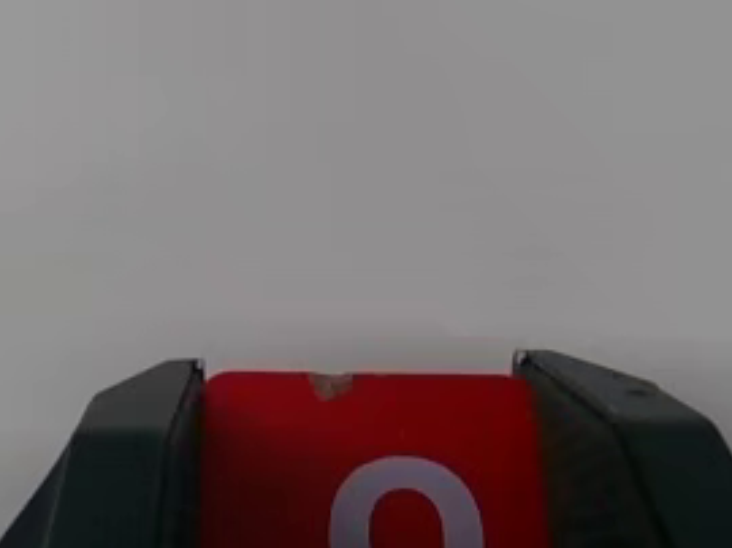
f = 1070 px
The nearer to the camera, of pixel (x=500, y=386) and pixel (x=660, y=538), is pixel (x=660, y=538).
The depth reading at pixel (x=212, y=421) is 9.1 centimetres.
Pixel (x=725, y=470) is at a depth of 7.3 centimetres.
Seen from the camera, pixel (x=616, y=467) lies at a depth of 7.5 centimetres.
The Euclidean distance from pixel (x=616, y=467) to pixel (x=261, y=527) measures 3.0 centimetres.
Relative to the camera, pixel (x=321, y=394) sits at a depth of 9.3 centimetres.
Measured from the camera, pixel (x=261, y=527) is 8.8 centimetres away.
